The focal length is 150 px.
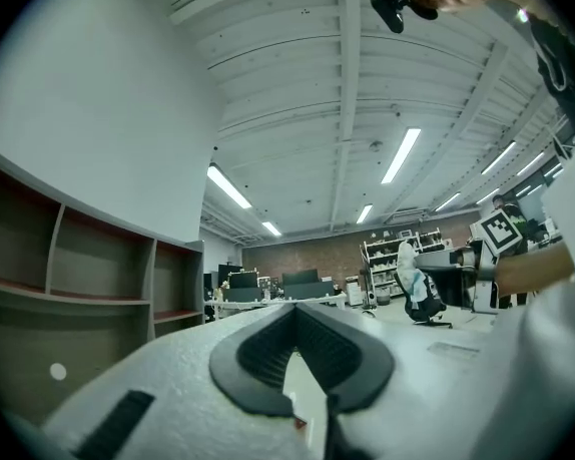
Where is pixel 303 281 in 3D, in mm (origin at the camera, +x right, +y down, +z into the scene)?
(265, 877, 2505)

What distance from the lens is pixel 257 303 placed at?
2.414 meters

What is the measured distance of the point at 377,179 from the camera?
2969 millimetres

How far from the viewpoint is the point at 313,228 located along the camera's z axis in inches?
200.11

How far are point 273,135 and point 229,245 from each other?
4233 millimetres

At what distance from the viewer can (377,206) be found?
427.0 cm

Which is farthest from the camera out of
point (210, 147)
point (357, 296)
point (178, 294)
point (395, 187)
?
point (357, 296)

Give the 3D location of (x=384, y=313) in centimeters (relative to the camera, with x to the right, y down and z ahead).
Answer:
(237.7, 205.2, 307.1)

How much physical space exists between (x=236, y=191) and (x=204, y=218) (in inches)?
84.44

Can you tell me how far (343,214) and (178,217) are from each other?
4646mm

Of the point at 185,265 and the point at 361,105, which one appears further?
the point at 361,105

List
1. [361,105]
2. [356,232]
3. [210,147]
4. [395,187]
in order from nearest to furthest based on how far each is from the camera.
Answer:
1. [210,147]
2. [361,105]
3. [395,187]
4. [356,232]

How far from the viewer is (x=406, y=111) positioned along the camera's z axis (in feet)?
4.586

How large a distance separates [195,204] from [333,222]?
13.916 ft

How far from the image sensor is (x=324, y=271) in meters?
4.828

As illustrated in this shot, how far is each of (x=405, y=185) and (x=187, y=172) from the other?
14.571ft

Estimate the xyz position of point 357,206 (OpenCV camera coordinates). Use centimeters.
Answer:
(204.5, -68.3, 419.7)

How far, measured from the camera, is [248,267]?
5283 millimetres

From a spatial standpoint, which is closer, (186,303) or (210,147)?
(186,303)

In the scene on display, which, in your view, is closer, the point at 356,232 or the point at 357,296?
the point at 357,296

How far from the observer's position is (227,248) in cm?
508.0

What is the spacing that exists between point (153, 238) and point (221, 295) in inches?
106.31

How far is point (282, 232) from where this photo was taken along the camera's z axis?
527.1cm
